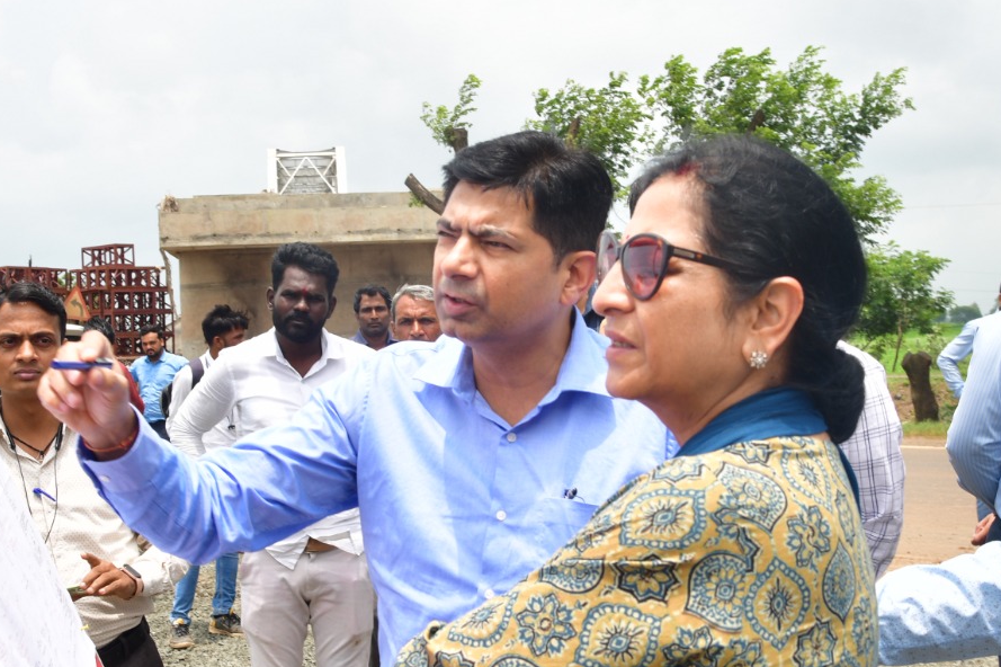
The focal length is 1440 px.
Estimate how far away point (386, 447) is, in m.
1.959
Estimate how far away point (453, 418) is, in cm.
194.3
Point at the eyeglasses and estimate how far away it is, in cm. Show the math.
Position in the image: (649, 260)
Endpoints: (598, 256), (739, 269)
Size in pixels = sqrt((739 - 598)**2 + (269 - 256)**2) = 142 px
Actual size ~ 14.0 cm
Distance from the camera = focal length * actual size / size in pixels = 1440 * 14.0 / 142 = 142.0 cm
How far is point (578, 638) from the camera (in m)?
1.289
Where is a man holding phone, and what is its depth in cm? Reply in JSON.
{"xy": [87, 536], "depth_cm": 274.1}
